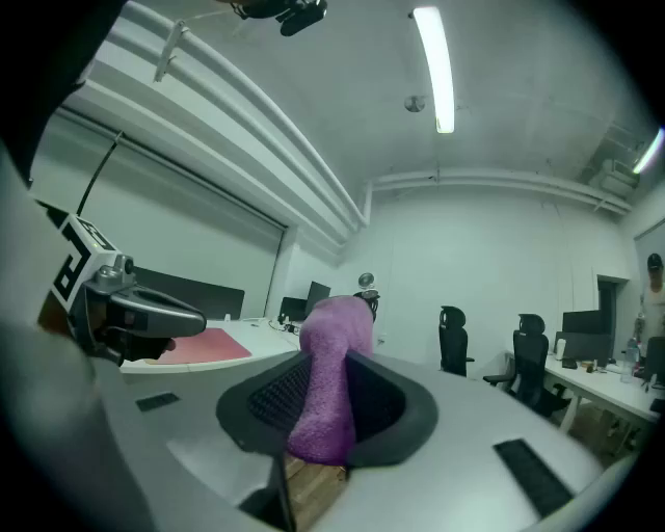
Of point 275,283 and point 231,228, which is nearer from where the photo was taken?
point 231,228

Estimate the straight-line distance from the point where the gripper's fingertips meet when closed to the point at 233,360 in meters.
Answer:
0.653

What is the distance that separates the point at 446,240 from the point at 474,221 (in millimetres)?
512

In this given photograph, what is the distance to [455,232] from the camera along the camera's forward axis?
178.0 centimetres

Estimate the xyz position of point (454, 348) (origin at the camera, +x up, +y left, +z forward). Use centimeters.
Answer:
(-58.7, -92.6, 94.3)

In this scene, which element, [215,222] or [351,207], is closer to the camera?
[215,222]

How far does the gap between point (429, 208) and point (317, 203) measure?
1652mm

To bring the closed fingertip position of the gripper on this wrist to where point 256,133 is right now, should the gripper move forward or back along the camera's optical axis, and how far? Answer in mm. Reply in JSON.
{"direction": "forward", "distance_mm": 681}

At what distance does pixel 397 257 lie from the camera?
2126 mm

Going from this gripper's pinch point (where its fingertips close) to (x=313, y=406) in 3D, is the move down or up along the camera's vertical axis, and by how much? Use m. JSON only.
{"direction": "down", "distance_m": 0.042}

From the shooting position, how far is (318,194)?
4.657 feet

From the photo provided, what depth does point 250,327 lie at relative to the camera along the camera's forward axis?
3.348 feet

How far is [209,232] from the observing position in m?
1.061

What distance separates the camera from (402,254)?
2.099m

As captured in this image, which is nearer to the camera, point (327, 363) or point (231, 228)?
point (327, 363)

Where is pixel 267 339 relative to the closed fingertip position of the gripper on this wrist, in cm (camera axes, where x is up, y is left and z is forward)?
(-36.8, 39.5, 78.1)

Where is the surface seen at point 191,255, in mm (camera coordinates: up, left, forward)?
(124, 1073, 957)

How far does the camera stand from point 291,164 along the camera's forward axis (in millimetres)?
1065

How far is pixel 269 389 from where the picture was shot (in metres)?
0.061

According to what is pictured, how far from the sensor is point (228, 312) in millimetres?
1003

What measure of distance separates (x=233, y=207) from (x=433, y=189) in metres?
2.708

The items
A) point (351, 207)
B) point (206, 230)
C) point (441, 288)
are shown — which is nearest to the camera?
point (206, 230)

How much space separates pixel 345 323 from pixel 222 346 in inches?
30.52

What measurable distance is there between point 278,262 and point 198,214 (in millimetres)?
897

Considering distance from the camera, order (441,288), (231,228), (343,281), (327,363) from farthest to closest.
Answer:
(343,281)
(441,288)
(231,228)
(327,363)

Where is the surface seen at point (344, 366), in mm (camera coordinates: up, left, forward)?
(-68, -8, 102)

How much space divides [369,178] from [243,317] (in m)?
2.483
